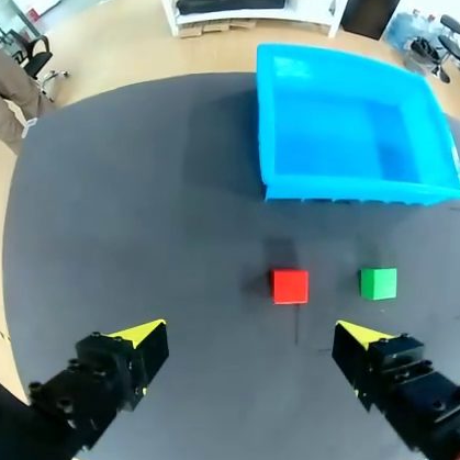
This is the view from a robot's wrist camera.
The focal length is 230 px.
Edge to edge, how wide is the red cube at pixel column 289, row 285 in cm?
3.4
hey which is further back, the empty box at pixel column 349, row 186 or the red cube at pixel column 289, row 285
red cube
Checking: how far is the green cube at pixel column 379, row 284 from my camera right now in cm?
19.7
